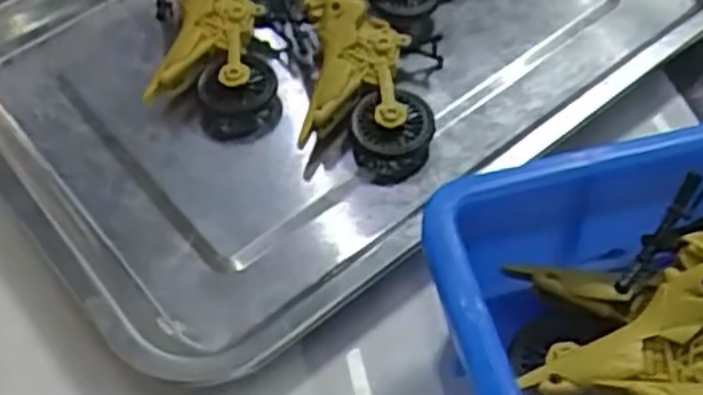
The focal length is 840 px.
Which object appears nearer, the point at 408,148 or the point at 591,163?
the point at 591,163

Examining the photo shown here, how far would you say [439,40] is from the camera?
408 mm

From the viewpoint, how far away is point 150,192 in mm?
380

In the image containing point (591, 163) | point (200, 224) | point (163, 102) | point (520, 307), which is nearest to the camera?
point (591, 163)

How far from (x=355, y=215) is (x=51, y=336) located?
0.135 m

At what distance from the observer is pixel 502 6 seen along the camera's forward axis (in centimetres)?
44.1

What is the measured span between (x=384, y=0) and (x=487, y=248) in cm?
16.2

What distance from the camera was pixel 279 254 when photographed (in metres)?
0.364

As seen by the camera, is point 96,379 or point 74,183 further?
point 74,183

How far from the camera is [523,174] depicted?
29.0 cm

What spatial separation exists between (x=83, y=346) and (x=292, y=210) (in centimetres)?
10.5

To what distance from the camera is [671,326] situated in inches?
10.94

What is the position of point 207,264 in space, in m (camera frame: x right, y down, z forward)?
(-0.061, 0.028, 0.354)

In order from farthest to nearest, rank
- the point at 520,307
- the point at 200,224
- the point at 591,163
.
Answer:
1. the point at 200,224
2. the point at 520,307
3. the point at 591,163

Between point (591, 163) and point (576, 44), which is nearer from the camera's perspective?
point (591, 163)

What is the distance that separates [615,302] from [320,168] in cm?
14.9

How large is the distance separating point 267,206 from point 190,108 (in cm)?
6.7

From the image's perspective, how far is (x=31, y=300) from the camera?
343 millimetres

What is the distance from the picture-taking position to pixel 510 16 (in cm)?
43.6

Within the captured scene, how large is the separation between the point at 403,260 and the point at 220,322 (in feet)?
0.252

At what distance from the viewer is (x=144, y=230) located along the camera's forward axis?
36.6cm

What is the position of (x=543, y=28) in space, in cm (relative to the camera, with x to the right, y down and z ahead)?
(10.1, -8.9, 43.8)

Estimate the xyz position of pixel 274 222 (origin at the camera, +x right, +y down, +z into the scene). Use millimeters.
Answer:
(-34, 11, 371)
